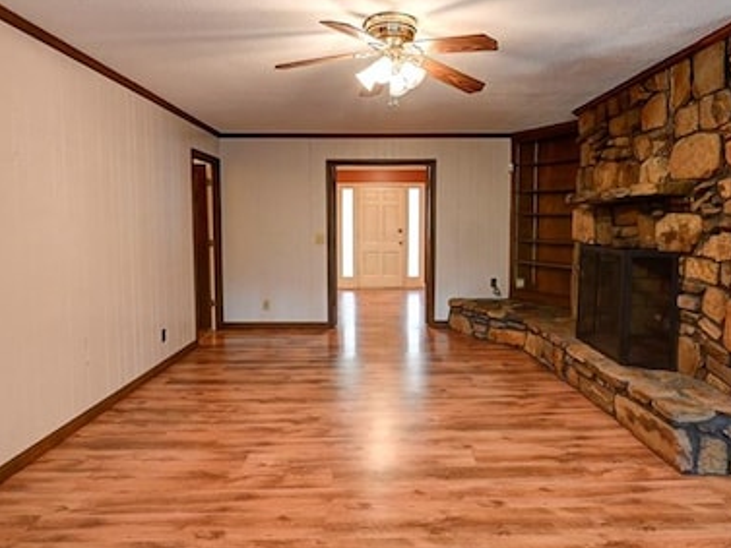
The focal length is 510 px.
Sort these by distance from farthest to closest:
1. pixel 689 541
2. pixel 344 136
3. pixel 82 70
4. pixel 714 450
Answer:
pixel 344 136, pixel 82 70, pixel 714 450, pixel 689 541

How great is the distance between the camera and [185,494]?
2.49 metres

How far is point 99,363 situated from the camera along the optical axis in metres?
3.47

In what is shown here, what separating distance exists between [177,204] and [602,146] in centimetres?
377

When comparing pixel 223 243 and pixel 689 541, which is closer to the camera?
pixel 689 541

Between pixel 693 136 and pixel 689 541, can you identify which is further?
pixel 693 136

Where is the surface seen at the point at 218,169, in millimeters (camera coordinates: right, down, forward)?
(-1689, -1223, 5956)

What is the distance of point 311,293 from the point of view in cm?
613

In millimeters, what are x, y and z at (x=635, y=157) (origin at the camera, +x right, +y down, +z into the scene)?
(1973, -855, 3645)

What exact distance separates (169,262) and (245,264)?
151 centimetres

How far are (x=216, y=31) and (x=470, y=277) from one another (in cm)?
420

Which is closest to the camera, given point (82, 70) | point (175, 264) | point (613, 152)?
point (82, 70)

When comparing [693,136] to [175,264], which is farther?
[175,264]

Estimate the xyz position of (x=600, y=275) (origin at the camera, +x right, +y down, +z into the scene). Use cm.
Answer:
(182, 1, 390)

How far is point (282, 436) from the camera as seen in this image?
312cm

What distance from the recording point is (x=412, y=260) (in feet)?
32.3

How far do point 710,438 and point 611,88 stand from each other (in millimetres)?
2593

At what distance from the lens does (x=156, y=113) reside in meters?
4.27

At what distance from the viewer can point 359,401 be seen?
12.1 feet

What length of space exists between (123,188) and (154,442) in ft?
5.94

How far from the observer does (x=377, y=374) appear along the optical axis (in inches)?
169

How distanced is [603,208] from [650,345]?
1.27m

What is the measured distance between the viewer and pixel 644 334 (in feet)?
11.2
